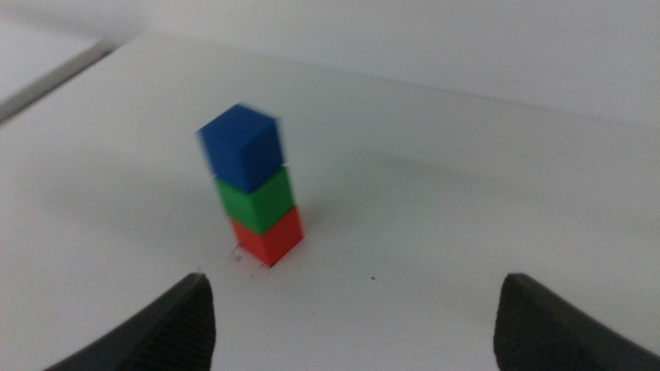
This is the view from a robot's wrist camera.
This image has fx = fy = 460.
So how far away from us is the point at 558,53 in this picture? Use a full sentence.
The distance between the lens and the point at 558,53 is 586 mm.

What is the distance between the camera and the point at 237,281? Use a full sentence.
From where the picture was taken, the point at 237,281 is about 466 mm away.

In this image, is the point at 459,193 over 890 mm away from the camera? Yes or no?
No.

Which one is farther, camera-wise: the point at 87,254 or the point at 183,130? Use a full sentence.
For the point at 87,254 versus the point at 183,130, the deeper object is the point at 183,130.

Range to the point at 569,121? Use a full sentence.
The camera sees the point at 569,121 at a depth of 618 mm.

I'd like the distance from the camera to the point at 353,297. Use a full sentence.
Looking through the camera, the point at 353,297 is about 442 mm away.

